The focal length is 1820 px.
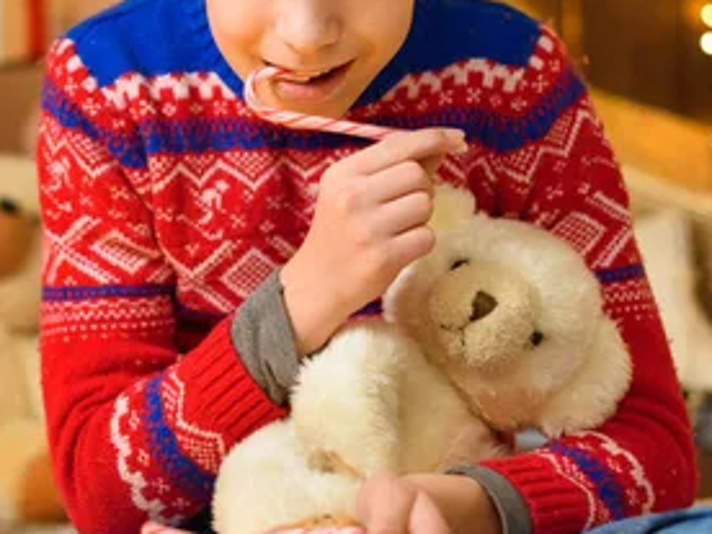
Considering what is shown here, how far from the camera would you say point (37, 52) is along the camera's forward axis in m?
2.80

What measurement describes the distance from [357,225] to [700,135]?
66.2 inches

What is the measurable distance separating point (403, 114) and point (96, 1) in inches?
63.2

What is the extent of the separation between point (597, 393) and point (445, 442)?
0.11m

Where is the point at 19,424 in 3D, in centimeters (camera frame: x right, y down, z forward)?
(-42, 20, 225)

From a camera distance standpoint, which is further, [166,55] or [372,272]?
[166,55]

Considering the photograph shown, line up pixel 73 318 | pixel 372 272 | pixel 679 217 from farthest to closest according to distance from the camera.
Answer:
pixel 679 217 → pixel 73 318 → pixel 372 272

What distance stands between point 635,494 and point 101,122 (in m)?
0.46

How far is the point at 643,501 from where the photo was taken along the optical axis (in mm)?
1221

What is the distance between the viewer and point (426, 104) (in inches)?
52.3

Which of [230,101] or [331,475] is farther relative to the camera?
[230,101]

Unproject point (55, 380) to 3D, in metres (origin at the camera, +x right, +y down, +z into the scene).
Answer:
(-0.21, 0.08, 1.29)

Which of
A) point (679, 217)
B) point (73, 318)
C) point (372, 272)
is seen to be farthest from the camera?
point (679, 217)

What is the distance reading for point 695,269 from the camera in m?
2.58

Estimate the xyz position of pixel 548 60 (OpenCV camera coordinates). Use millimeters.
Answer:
(142, -153, 1353)

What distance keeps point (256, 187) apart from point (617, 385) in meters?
0.29

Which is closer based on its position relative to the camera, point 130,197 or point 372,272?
point 372,272

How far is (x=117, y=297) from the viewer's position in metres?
1.30

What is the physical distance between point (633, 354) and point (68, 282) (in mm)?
403

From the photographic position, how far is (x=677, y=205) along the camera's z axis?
254 cm

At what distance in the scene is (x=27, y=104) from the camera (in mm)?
2730

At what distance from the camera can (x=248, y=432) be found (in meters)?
1.17

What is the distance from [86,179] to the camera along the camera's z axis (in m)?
1.31
